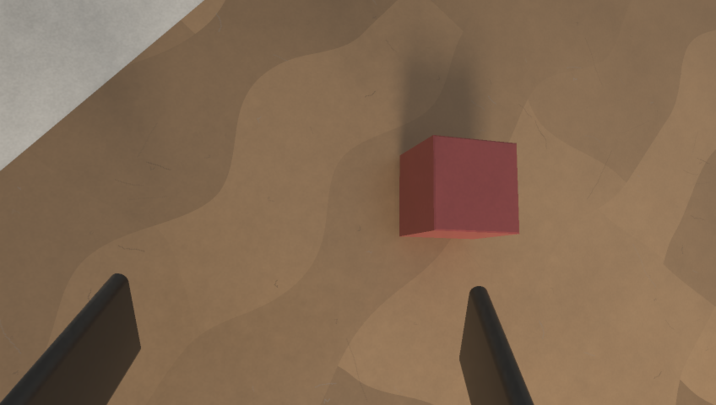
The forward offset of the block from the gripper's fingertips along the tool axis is 50 mm.
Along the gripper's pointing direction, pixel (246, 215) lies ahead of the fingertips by 55 mm.
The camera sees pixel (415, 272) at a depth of 161 mm.
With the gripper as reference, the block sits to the right.
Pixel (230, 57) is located 94 mm from the end effector's fingertips.
